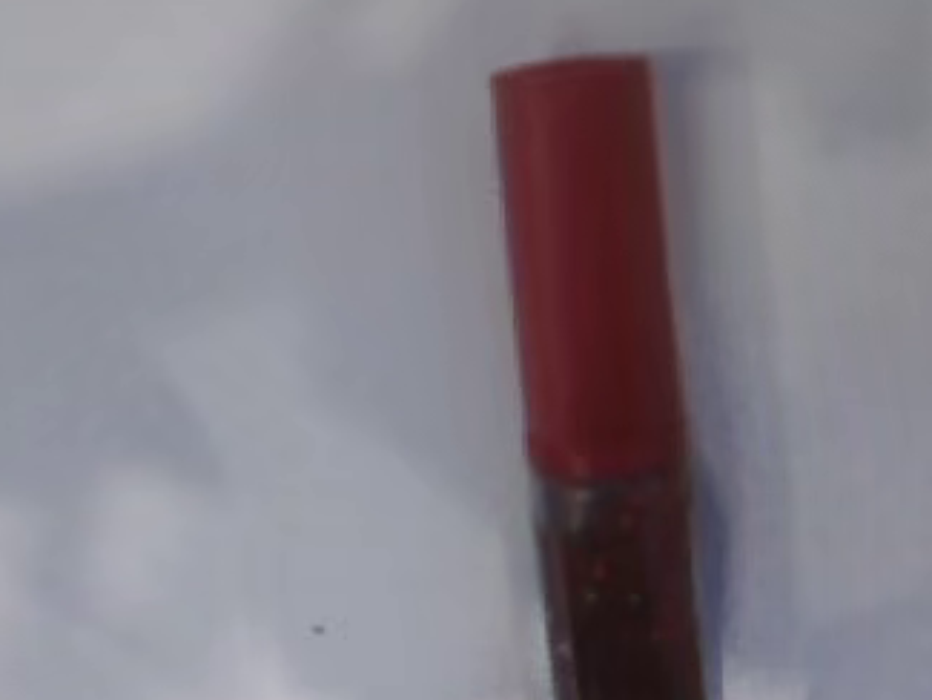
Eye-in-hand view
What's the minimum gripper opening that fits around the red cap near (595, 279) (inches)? 0.5 inches
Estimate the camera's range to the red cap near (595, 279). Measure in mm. 109 millimetres
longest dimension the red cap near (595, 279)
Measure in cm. 3.2 centimetres
